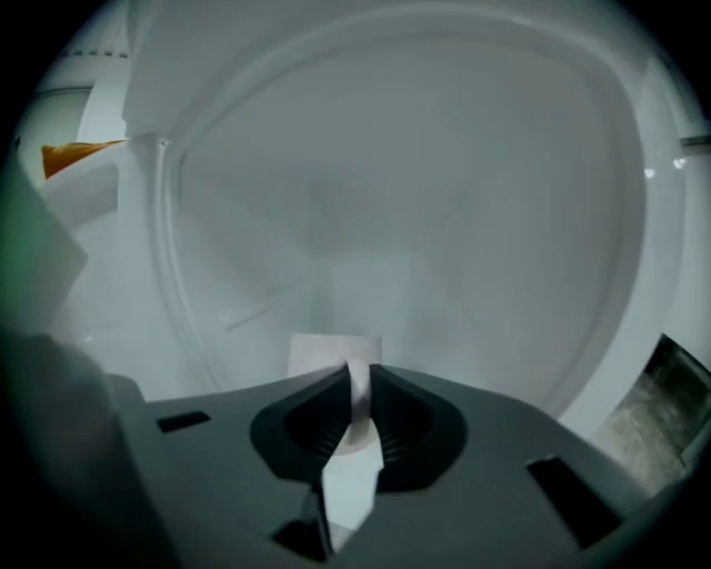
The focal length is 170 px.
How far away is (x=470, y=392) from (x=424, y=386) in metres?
0.02

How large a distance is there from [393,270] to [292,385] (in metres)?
0.19

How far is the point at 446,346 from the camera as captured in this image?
241mm

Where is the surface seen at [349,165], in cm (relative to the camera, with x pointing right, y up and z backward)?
(-1.2, 17.3, -21.4)

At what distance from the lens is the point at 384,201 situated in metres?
0.22

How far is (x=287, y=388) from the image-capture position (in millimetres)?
71

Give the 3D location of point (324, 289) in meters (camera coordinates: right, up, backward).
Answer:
(-0.048, -0.008, -0.245)

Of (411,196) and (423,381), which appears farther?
(411,196)

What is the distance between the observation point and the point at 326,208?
230 millimetres

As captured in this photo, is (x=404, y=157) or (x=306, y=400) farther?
(x=404, y=157)

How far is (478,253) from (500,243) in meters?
0.06

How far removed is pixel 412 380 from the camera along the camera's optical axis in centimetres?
8.2

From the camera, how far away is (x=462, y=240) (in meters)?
0.24

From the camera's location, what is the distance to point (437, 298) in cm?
23.9

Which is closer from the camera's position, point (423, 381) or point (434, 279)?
point (423, 381)

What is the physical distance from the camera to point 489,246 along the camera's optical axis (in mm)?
237

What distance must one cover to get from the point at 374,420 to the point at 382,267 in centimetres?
18.4
